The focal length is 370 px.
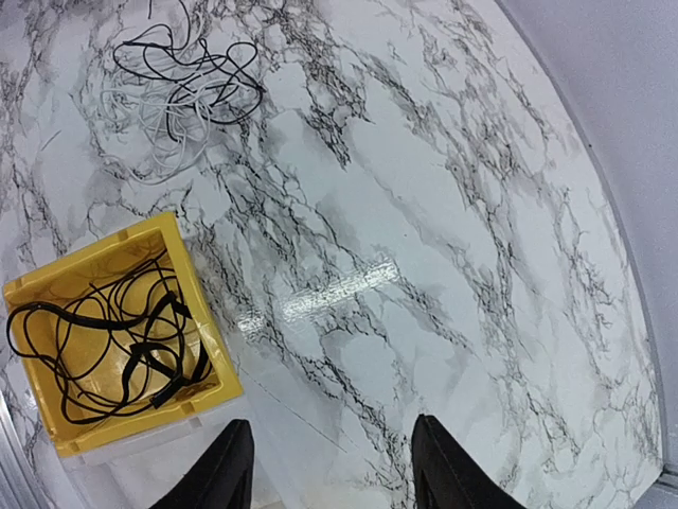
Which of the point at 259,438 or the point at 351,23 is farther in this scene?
the point at 351,23

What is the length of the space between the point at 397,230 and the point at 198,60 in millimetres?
255

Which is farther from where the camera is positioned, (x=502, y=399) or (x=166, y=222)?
(x=502, y=399)

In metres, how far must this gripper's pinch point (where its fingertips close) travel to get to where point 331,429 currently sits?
0.202

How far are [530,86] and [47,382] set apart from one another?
582mm

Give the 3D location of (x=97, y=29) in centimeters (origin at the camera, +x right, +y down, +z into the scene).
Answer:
(-26.6, -25.4, 30.5)

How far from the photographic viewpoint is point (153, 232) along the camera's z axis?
8.05 inches

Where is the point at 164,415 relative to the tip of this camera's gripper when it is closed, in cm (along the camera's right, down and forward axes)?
(-9.9, 4.5, 9.2)

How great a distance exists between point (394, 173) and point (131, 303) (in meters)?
0.252

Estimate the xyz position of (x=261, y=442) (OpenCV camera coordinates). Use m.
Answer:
(-0.055, 0.153, 0.262)

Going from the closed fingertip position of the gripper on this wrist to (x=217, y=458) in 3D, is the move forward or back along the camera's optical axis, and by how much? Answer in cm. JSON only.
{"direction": "back", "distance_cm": 2.3}

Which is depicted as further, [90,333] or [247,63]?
[247,63]

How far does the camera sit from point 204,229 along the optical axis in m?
0.287

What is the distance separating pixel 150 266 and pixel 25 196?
0.531 feet

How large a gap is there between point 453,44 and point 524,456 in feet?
1.511

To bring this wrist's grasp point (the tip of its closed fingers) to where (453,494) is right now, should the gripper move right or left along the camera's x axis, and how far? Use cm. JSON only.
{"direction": "right", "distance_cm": 2.5}

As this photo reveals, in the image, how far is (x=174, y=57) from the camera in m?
0.311

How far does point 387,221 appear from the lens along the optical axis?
0.312 metres

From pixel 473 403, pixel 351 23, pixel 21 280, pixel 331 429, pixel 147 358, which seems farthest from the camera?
pixel 351 23

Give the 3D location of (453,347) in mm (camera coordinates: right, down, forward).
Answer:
(109, 84, 301)

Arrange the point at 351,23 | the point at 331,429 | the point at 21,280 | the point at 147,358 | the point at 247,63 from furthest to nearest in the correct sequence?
the point at 351,23 > the point at 247,63 > the point at 331,429 > the point at 147,358 > the point at 21,280

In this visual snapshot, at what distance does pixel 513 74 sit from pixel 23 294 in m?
0.534

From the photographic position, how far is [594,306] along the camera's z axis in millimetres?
335

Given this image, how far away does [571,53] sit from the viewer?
1.178 ft

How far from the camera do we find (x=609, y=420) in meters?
0.315

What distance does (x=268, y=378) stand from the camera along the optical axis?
273 millimetres

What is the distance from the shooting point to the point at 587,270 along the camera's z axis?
0.341 meters
